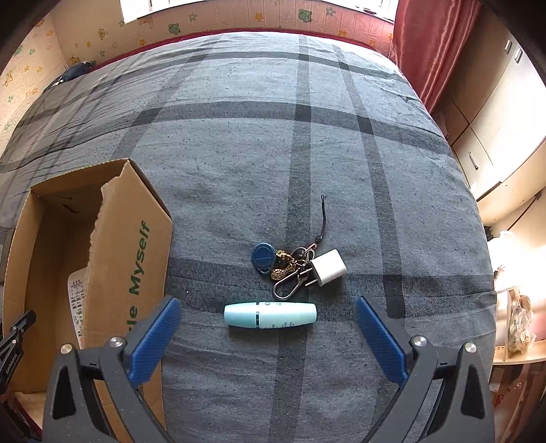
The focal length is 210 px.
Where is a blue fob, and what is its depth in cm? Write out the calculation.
Position in the image: (263, 257)
Edge pixels: (263, 242), (263, 274)
Size in the image = 274 − 242 = 32 px
Physical size ≈ 3.4 cm
Depth = focal length × physical size / size in the image = 210 × 3.4 / 32 = 22.3 cm
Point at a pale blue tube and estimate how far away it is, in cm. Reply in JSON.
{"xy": [269, 315], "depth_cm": 18.3}
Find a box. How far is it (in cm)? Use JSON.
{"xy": [126, 245], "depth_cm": 13.9}
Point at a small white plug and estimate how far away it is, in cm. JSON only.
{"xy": [327, 268], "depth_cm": 20.2}
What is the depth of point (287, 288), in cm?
21.7
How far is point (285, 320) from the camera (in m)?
0.184
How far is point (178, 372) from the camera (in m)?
0.173
